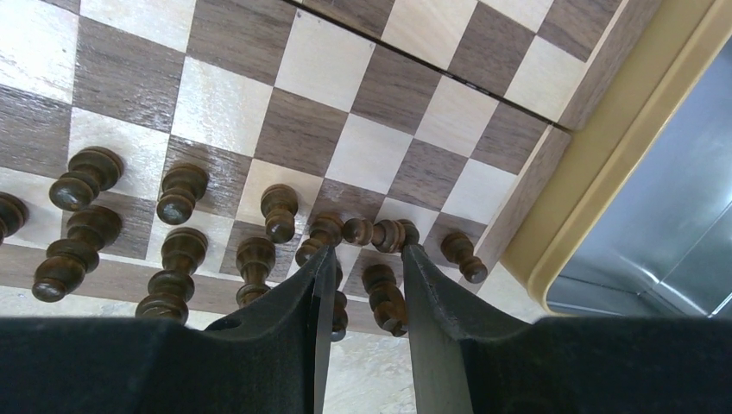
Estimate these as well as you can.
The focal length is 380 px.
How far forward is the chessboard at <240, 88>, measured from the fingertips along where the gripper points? ~4.0 centimetres
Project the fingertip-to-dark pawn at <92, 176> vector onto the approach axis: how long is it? ~0.6 centimetres
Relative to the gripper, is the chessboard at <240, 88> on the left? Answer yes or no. yes
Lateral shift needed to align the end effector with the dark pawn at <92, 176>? 9.3 centimetres left
